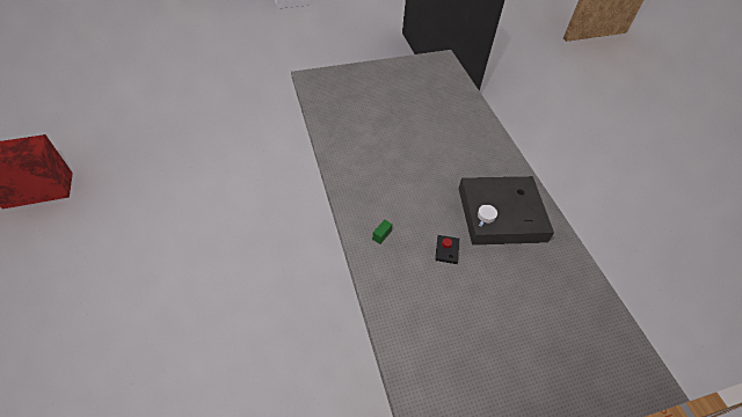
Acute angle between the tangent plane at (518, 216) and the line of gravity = 89°
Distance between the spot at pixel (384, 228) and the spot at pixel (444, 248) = 6.3 inches
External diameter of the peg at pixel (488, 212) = 1.8 inches
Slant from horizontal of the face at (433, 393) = 0°
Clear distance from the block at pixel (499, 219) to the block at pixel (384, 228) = 8.0 inches
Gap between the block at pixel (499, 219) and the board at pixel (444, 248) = 1.3 inches
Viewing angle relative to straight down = 38°
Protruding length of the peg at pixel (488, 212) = 0.6 inches
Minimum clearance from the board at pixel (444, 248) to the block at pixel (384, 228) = 4.7 inches
